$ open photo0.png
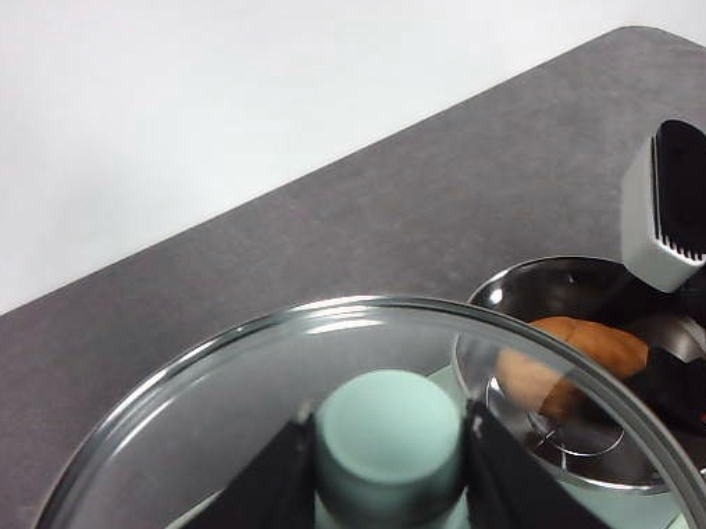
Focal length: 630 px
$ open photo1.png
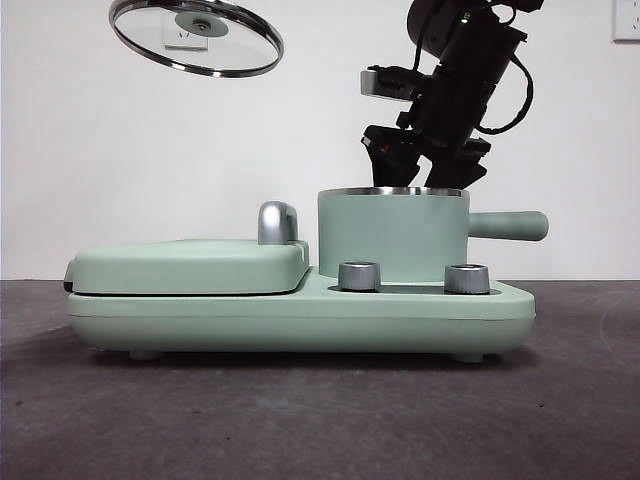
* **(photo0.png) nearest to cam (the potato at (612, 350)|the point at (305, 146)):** the potato at (612, 350)
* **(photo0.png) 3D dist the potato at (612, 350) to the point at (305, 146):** 45.1 cm
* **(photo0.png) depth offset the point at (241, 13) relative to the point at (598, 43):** -31.8 cm
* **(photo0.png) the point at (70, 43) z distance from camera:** 49.3 cm
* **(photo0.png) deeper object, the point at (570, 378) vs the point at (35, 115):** the point at (35, 115)
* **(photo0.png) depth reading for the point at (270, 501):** 8.9 cm
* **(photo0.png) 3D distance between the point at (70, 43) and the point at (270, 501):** 49.2 cm
